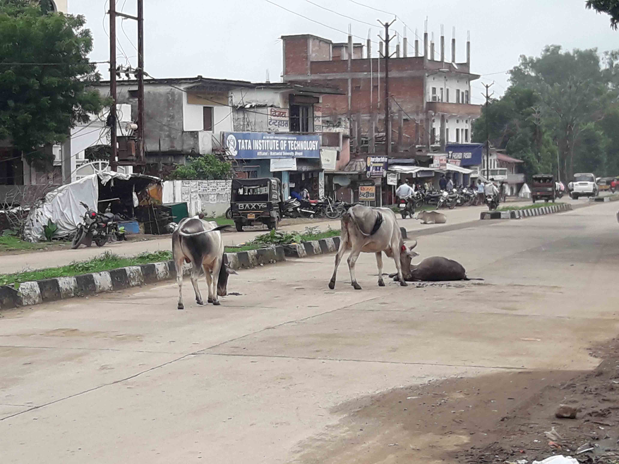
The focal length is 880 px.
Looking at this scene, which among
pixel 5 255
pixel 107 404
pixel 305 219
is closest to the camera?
pixel 107 404

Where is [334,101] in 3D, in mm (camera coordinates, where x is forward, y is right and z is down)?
(71812, 2006, -10682)

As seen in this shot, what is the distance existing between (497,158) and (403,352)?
70.4 metres

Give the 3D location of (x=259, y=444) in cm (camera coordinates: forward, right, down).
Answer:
(524, -30, 127)

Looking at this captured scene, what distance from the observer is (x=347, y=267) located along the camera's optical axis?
16859 mm

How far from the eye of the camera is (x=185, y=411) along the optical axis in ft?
19.8

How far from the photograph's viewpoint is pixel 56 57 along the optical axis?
27.9m

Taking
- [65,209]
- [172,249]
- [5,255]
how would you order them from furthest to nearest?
[65,209], [5,255], [172,249]

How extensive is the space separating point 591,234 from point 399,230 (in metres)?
13.3

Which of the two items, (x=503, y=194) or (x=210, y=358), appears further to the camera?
(x=503, y=194)

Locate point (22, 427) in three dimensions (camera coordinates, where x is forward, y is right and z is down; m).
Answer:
(5.73, -1.87, 1.27)

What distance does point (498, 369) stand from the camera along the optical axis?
7348 mm

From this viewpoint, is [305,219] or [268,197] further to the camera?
[305,219]

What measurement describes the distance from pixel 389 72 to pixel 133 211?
4502 centimetres

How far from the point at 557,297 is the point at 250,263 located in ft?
23.0

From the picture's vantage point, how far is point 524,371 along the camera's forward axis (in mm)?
7285

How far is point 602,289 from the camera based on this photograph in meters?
13.0

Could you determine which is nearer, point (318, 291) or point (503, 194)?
point (318, 291)

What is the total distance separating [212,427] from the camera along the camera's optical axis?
5.60 meters

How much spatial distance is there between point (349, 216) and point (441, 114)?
59.4 m

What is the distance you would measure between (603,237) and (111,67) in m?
15.7

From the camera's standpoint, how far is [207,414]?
19.5ft

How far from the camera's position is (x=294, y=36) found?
6969 cm
